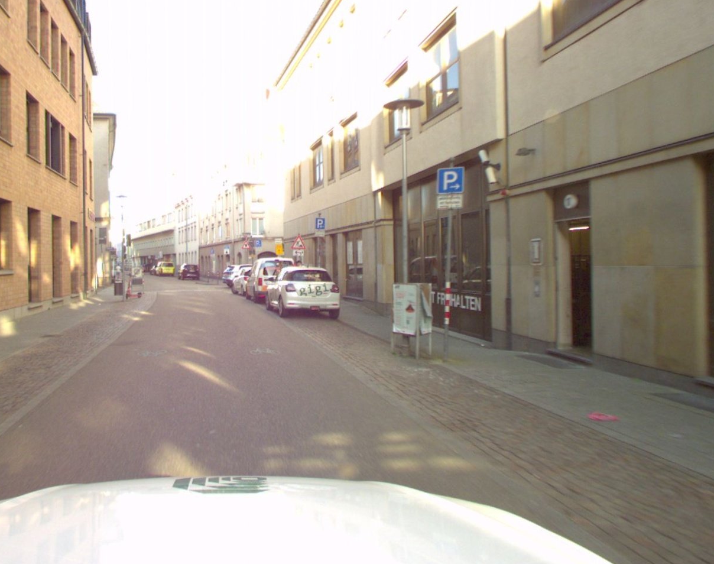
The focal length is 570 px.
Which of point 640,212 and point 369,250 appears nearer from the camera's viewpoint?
point 640,212

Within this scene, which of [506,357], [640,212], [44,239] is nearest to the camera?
[640,212]

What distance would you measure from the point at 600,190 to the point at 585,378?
2.73m

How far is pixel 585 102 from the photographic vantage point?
9637mm

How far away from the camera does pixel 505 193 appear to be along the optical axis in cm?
1191

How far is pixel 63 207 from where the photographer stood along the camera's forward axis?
2084 cm

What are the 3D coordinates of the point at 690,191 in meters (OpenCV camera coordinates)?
(3.70, -1.07, 7.87)

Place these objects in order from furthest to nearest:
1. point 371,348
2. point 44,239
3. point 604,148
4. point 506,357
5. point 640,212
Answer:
point 44,239 → point 371,348 → point 506,357 → point 604,148 → point 640,212

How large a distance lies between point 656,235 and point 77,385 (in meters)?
7.59

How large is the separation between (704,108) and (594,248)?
8.10 feet

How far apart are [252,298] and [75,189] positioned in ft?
30.2

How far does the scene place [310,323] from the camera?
1519cm

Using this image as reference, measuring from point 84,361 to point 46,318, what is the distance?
863cm

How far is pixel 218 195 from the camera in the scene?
5445 centimetres

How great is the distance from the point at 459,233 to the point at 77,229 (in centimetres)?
1711

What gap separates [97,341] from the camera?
11.3 m

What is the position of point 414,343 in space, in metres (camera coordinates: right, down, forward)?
(0.97, 1.20, 12.29)

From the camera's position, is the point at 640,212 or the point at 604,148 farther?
the point at 604,148

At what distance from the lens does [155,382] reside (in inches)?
278

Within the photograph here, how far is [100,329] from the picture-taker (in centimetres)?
1331

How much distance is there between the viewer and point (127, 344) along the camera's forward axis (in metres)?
10.5

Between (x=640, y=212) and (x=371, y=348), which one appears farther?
(x=371, y=348)

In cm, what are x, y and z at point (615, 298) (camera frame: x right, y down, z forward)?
(341, 21, 921)
